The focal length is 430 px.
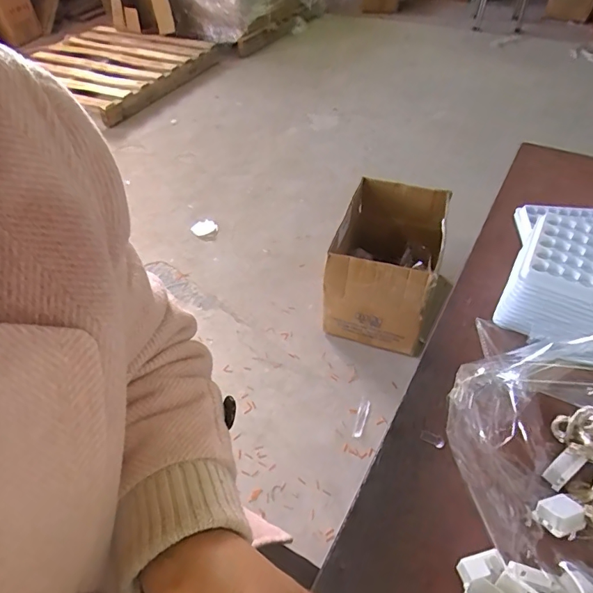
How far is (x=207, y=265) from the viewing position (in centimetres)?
152.7

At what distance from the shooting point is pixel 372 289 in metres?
1.090

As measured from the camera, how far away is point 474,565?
26.3 cm

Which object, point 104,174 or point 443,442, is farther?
point 443,442

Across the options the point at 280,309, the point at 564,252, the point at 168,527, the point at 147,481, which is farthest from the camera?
the point at 280,309

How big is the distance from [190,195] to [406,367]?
111.1 cm

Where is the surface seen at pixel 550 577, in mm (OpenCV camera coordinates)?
(151, 167, 260)

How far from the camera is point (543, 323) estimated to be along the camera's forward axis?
1.203 ft

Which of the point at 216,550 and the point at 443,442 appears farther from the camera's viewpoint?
the point at 443,442

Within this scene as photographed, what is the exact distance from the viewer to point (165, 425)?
29.5 cm

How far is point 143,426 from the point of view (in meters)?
0.296

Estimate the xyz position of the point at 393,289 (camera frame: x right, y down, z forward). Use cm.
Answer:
(23.8, -1.6, 106.4)

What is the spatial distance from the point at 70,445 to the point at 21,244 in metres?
0.100

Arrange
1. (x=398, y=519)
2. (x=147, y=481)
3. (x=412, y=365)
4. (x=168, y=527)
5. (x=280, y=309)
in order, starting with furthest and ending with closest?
(x=280, y=309), (x=412, y=365), (x=398, y=519), (x=147, y=481), (x=168, y=527)

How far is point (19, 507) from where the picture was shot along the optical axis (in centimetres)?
18.8

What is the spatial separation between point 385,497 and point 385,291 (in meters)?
0.798

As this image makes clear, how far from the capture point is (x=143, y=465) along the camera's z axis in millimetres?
275

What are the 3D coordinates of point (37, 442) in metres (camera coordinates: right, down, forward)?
(-0.119, 0.067, 0.200)

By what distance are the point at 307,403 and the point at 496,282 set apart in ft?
2.540

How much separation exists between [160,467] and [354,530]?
137 millimetres

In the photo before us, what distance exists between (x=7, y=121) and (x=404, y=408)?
1.027 ft

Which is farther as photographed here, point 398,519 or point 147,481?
point 398,519

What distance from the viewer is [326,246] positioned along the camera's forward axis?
1.554 meters
